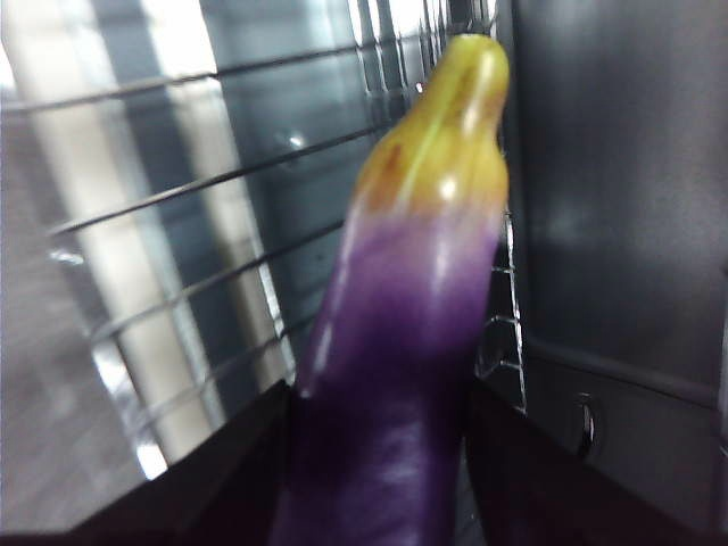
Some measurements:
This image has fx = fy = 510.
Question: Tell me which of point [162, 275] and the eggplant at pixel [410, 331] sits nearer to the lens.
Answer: The eggplant at pixel [410, 331]

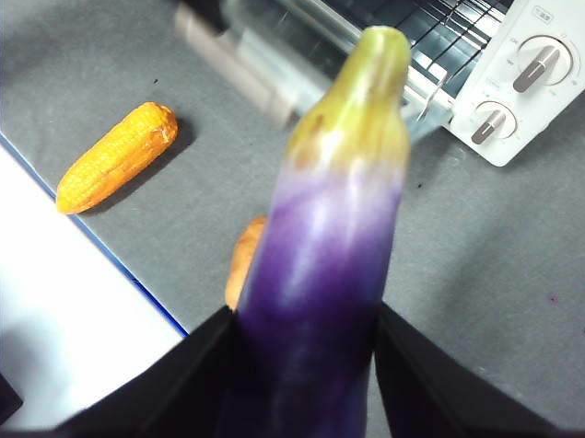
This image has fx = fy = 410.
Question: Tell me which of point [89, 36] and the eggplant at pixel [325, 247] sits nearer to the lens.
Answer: The eggplant at pixel [325, 247]

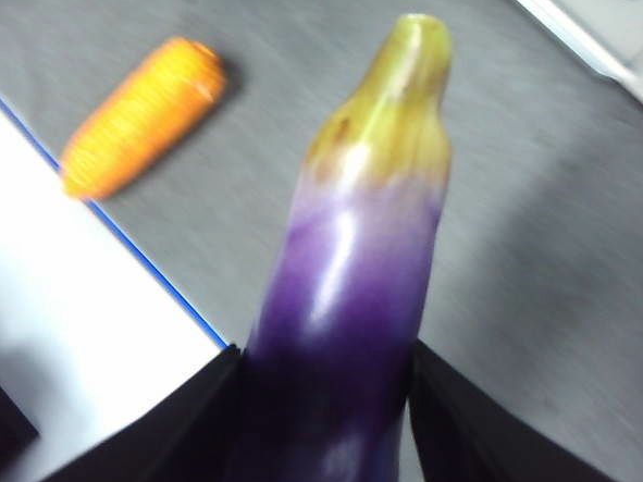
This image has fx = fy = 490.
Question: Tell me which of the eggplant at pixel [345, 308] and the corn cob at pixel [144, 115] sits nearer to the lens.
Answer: The eggplant

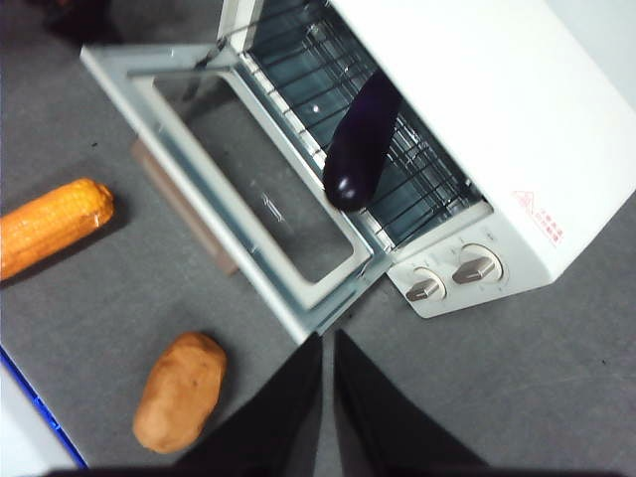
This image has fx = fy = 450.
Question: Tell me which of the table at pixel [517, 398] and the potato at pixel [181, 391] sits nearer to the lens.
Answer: The potato

